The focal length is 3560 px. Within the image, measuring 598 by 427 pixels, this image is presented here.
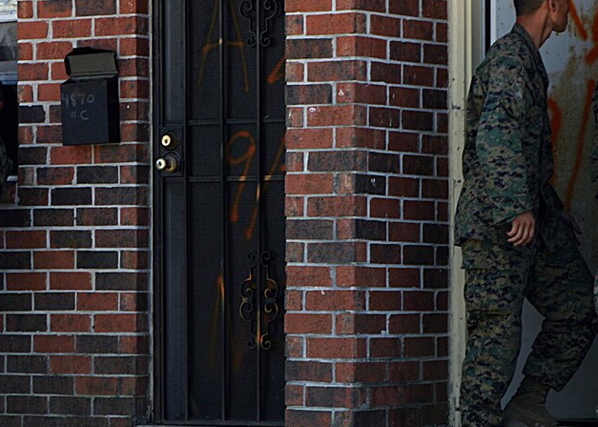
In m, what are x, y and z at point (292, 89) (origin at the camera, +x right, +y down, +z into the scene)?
(-0.03, -0.54, 15.44)

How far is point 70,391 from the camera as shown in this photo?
56.6 ft

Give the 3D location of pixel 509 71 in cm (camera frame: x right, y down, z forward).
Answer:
(88, -59, 1491)

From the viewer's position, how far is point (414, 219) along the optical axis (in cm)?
1575

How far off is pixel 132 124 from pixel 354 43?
2.20 m

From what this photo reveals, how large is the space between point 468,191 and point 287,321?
0.97 meters

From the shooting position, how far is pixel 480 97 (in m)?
15.2

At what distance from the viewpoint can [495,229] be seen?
1491 centimetres

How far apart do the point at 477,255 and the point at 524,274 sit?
0.71 ft

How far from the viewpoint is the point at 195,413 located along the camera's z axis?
674 inches

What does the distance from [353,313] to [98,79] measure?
102 inches

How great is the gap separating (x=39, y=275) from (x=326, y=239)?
266 cm

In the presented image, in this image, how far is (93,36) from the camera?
17.3m

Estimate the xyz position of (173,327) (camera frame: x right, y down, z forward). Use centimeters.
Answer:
(-61, 55, 1724)

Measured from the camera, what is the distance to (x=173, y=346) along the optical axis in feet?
56.6

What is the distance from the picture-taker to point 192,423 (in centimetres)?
1706

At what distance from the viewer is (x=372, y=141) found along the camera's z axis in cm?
1528

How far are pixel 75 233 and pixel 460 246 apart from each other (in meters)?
2.62
